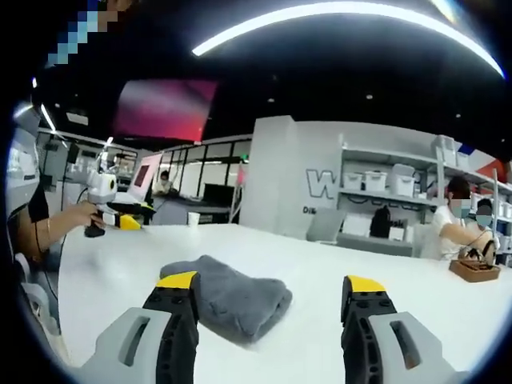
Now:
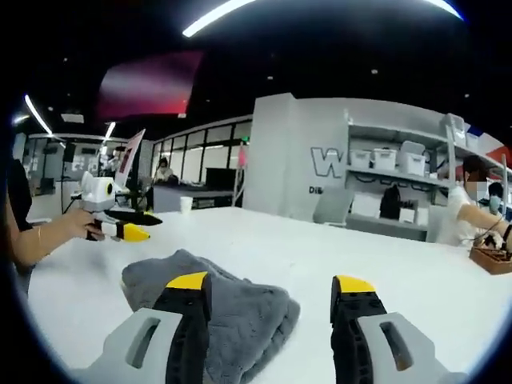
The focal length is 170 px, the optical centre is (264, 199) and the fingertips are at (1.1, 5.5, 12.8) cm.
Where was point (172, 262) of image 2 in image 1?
[200, 264]
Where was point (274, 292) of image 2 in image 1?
[274, 282]
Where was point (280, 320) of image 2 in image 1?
[279, 299]
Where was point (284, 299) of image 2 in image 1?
[282, 286]
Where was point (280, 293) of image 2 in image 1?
[279, 281]
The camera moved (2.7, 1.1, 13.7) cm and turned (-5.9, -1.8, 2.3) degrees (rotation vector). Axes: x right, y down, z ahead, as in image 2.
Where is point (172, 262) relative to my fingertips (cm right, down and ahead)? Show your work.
In image 1: (200, 264)
Lens distortion: too large to triangulate
Depth by eye ≈ 26.0 cm
Right of the camera ≈ -16.8 cm
Down from the camera ≈ 11.4 cm
Offset = (right, down, depth) − fingertips = (-16.8, 11.4, 26.0) − (1.1, 5.5, 12.8) = (-17.9, 5.9, 13.2) cm
Would closing now pinch that exact spot? no
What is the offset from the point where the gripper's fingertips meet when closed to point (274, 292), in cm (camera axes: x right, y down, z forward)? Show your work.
In image 1: (274, 282)
Lens distortion: significant, but it mostly cancels in the depth
Without the rotation = (274, 282) rotated by (5.9, 1.8, -2.3) degrees = (282, 261)
Disparity in y = 261 − 292 = -31 px
Pixels from centre = 261 − 199 = 62 px
Depth = (focal length × move down − pixels from centre × move ahead) / disparity = (170 × 1.1 − 62 × 13.7) / (-31) = (187 − 849.4) / (-31) = -662.4 / (-31) = 21.4 cm
Right of the camera ≈ 1.3 cm
Down from the camera ≈ 13.1 cm
Offset = (right, down, depth) − fingertips = (1.3, 13.1, 21.4) − (1.1, 5.5, 12.8) = (0.2, 7.6, 8.6) cm
Would closing now pinch that exact spot? no
